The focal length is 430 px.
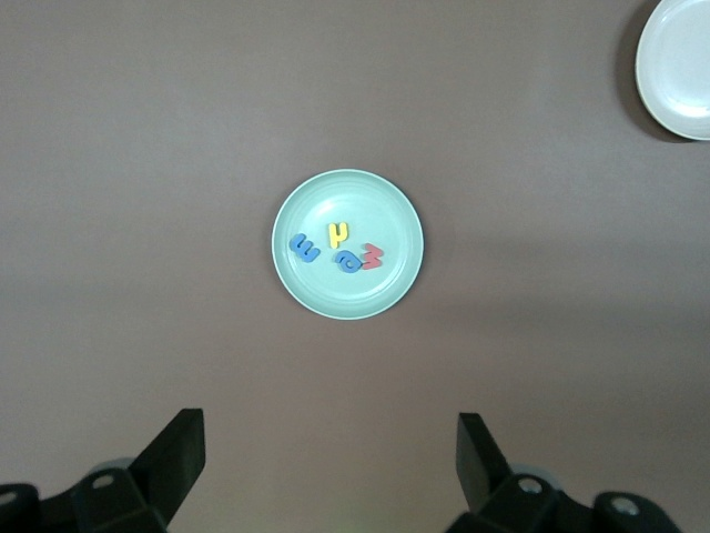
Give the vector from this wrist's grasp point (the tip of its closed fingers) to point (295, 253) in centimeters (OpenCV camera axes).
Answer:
(-7.5, -8.6, 42.4)

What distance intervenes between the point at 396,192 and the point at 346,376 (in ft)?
0.902

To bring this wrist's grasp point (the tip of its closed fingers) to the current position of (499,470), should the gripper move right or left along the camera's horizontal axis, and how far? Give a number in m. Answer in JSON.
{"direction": "right", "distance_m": 0.048}

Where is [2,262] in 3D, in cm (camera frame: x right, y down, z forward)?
(-50.7, -1.2, 60.7)

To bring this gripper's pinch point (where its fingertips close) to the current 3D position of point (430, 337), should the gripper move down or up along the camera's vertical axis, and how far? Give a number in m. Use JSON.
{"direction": "down", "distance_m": 0.032}

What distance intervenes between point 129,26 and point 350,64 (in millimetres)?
288

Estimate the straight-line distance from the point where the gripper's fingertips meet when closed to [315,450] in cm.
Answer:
53.5

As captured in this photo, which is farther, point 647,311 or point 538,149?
point 647,311

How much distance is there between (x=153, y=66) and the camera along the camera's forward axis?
1.826ft

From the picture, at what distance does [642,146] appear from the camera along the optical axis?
1.853 feet

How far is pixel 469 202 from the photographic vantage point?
1.909 ft

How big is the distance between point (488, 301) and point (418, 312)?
100 millimetres

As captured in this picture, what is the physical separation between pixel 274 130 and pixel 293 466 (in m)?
0.496

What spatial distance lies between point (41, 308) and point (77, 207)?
0.161 meters

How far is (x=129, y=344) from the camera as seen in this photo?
627mm

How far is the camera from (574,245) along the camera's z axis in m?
0.590

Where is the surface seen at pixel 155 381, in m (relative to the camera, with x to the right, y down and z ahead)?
(-0.302, 0.164, 0.637)

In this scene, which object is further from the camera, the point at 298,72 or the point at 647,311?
the point at 647,311

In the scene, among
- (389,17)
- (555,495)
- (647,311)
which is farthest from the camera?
(647,311)

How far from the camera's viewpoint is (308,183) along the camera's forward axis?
557 millimetres

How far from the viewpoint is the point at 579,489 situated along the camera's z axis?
65.7 centimetres

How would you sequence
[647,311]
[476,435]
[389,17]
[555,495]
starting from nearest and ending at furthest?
[555,495]
[476,435]
[389,17]
[647,311]

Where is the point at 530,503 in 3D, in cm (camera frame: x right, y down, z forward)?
(4.0, 5.3, 9.8)

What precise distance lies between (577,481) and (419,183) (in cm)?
51.4

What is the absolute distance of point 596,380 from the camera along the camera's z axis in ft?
2.053

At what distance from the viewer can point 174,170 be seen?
0.581m

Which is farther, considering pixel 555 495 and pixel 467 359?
pixel 467 359
